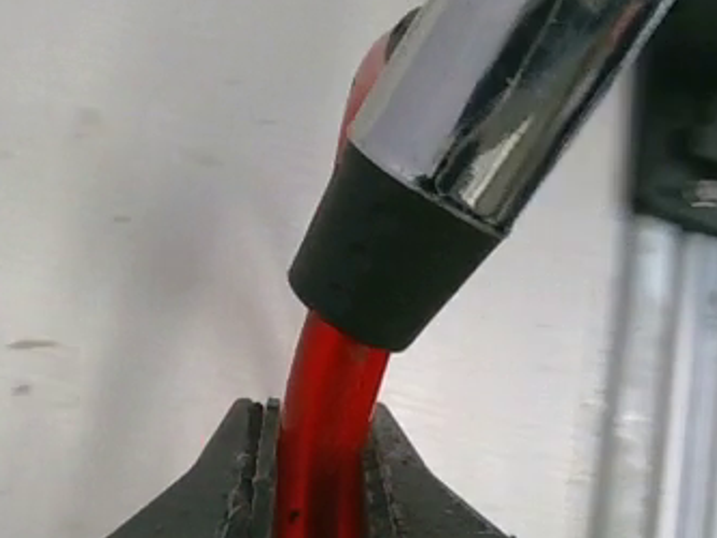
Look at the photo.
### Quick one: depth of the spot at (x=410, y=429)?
34 cm

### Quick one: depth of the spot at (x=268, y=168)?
34 cm

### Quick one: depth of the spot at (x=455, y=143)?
10 cm

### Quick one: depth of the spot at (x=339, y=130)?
36 cm

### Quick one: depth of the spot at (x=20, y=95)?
31 cm

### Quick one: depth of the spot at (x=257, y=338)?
33 cm

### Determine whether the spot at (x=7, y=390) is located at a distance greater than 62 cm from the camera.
No

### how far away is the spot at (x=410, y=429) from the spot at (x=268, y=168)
12 cm

